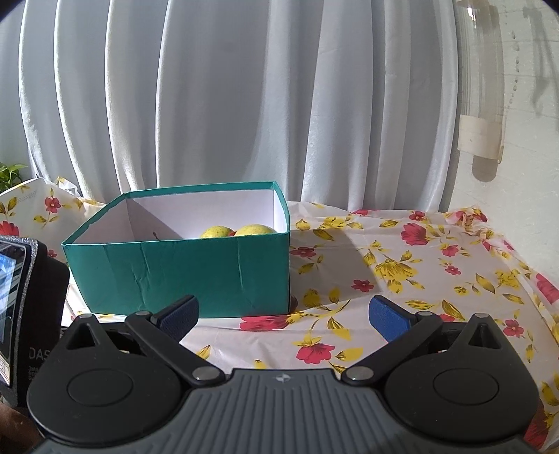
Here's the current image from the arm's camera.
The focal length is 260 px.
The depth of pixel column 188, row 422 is 1.5 in.
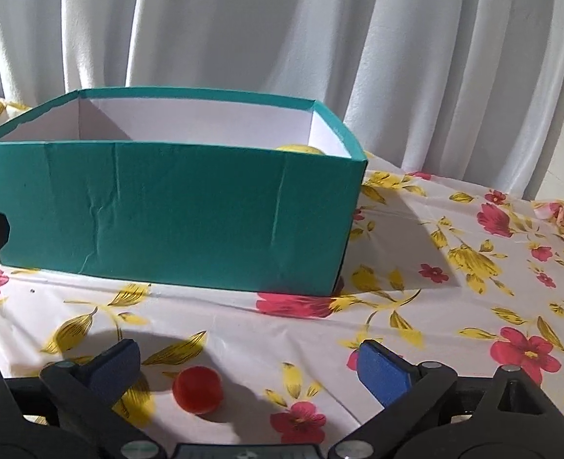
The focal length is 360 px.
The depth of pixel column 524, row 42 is 18.5 in.
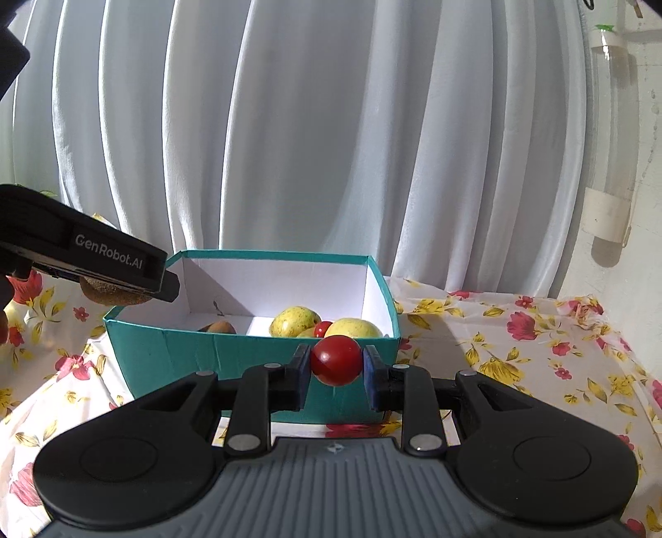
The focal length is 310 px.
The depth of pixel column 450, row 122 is 18.2 in.
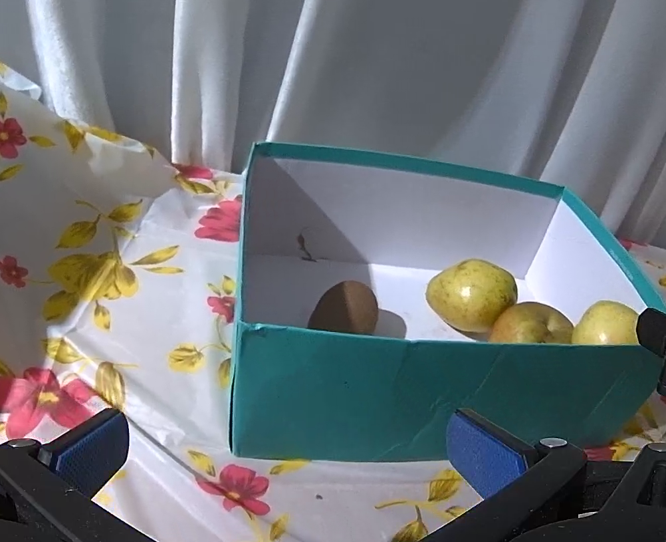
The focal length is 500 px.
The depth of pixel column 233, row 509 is 9.5 in.
